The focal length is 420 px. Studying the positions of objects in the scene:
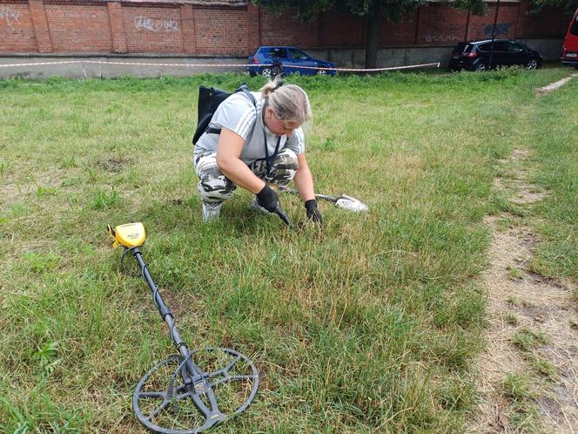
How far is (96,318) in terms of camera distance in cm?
213

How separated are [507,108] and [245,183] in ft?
27.3

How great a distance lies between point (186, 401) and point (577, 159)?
18.0 feet

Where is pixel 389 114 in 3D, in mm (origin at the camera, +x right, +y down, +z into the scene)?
(2081, -2117, 8727)

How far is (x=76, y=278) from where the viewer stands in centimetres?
253

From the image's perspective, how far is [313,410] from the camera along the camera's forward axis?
67.7 inches

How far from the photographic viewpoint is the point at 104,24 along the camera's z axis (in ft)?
59.1

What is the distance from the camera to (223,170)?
2.92 meters

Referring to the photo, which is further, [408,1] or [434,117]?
[408,1]

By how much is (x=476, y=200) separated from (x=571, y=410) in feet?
7.98

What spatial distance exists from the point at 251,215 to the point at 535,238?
2.27 metres

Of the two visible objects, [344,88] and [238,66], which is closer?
[344,88]

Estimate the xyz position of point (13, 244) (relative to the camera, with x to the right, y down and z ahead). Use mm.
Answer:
(-2008, 200, 3072)

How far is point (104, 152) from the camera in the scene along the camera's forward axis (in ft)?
18.7

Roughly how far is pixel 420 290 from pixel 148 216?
2.35m

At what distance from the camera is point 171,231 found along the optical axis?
3.31m

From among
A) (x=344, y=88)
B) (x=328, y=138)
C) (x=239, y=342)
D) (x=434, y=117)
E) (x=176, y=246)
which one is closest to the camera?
(x=239, y=342)

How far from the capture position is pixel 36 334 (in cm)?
205

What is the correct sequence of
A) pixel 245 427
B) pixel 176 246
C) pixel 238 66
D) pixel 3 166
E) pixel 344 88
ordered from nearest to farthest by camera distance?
1. pixel 245 427
2. pixel 176 246
3. pixel 3 166
4. pixel 344 88
5. pixel 238 66

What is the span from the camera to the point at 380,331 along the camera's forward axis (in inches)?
81.7

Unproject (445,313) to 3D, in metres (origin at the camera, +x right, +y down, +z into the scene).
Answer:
(0.83, 0.51, 2.24)

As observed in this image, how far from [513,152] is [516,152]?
49mm

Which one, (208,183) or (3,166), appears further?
(3,166)
